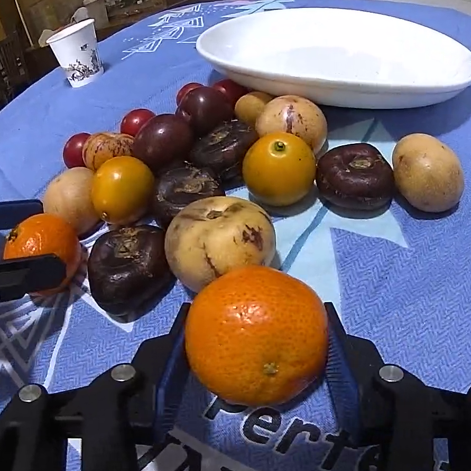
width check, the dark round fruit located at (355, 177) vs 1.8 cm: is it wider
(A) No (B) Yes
B
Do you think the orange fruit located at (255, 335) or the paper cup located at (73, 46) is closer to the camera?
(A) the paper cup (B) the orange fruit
B
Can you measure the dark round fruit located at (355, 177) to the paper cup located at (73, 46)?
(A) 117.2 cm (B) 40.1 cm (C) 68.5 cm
B
